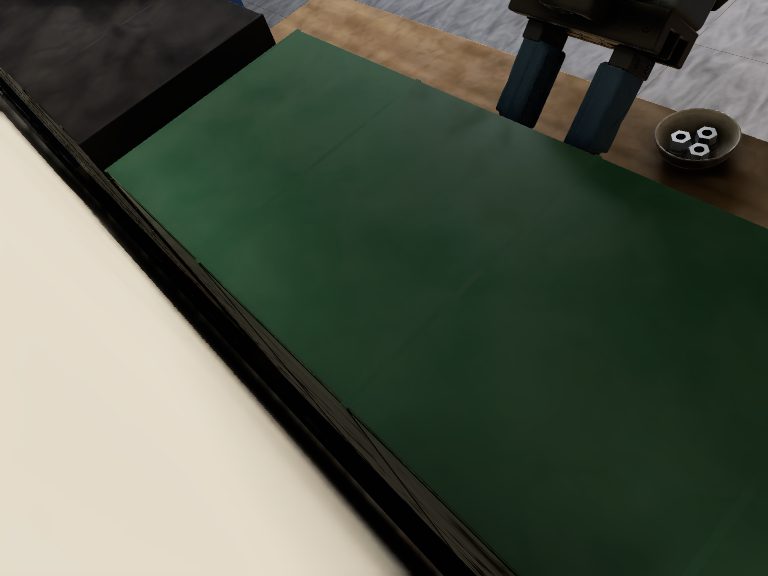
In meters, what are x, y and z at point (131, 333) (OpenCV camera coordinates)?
(-0.036, 0.006, 0.082)

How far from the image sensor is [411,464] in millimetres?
213

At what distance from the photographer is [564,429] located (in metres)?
0.206

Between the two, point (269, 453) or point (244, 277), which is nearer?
point (269, 453)

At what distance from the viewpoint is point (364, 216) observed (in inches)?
11.49

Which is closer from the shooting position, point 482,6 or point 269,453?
point 269,453

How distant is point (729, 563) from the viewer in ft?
0.563

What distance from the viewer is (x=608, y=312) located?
0.748ft

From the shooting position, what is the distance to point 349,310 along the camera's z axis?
0.854ft

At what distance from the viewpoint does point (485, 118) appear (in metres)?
0.311

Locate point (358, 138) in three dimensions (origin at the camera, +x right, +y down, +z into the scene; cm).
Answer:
(-1.5, -8.6, 32.8)

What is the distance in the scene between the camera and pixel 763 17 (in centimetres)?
205.6

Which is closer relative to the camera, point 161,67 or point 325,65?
point 325,65

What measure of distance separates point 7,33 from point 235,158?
0.377m

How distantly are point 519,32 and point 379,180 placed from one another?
2360mm

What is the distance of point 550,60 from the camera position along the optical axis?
13.90 inches

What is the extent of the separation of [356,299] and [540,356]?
0.086 m

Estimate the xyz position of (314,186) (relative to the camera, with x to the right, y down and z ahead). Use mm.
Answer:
(-38, -56, 314)

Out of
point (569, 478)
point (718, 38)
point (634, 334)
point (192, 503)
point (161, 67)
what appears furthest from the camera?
point (718, 38)

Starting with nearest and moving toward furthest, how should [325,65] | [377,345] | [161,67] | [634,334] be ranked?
[634,334], [377,345], [325,65], [161,67]

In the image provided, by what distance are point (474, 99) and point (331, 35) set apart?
1.103ft

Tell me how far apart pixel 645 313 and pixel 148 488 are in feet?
0.729

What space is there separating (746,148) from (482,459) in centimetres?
60.1
